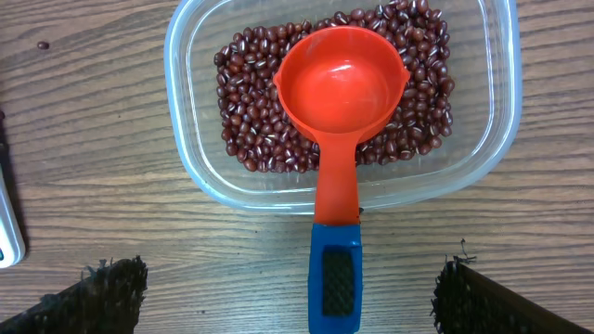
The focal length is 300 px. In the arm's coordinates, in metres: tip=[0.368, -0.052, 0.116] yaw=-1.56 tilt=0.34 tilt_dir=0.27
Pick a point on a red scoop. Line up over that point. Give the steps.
Red scoop: at (339, 83)
Spot straight below the gripper: (310, 196)
Gap right in the picture ≈ 0.017 m
Gap up in the picture ≈ 0.072 m
Picture right, in the arm's axes = (cos(yaw), sin(yaw)) = (cos(-1.56), sin(-1.56)) = (0.011, -1.000)
Picture up, in the arm's axes = (-sin(yaw), cos(yaw)) = (1.000, 0.011)
Move = gap right × picture right + gap up × picture up = 0.017 × (0.011, -1.000) + 0.072 × (1.000, 0.011) = (0.072, -0.016) m
Target = tip + move = (0.368, -0.052) + (0.072, -0.016) = (0.440, -0.068) m
Length of the move = √(0.072² + (-0.016)²) = 0.074 m
Lined up before moving (within 0.02 m)? 0.074 ≥ 0.02, so no
